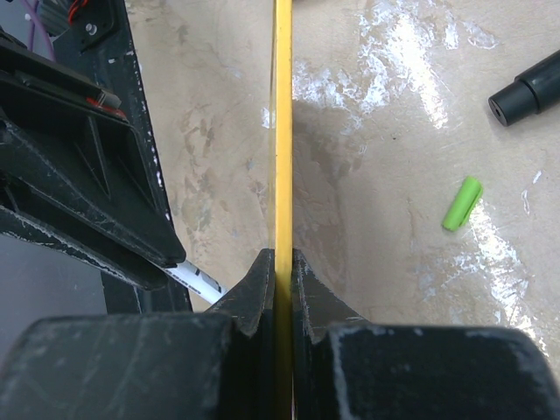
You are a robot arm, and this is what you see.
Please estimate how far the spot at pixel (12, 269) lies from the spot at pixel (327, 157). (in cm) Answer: distance from the spot at pixel (12, 269) to the spot at pixel (327, 157) is roughly 46.2 centimetres
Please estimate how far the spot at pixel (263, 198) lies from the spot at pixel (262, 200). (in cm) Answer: distance from the spot at pixel (263, 198) to the spot at pixel (262, 200) is roughly 0.3 centimetres
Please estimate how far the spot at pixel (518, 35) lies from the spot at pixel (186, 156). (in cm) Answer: distance from the spot at pixel (518, 35) to the spot at pixel (186, 156) is roughly 31.3 centimetres
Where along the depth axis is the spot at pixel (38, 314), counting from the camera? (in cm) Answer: The depth of the spot at pixel (38, 314) is 44.2 centimetres.
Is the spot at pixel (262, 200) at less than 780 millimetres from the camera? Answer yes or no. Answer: yes
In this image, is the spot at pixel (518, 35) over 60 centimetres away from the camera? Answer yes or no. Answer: no
